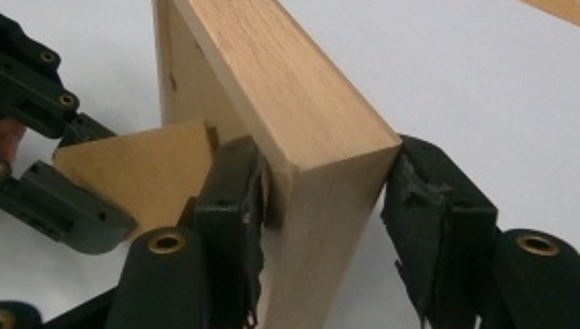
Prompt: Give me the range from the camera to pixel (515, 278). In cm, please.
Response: ~6cm

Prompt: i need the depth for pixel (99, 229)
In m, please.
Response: ~0.15m

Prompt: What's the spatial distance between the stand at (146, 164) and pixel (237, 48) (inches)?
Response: ~3in

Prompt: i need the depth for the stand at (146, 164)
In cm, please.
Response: ~17cm

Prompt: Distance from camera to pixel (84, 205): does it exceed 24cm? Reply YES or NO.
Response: NO

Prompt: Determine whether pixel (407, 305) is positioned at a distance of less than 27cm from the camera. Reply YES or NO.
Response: YES

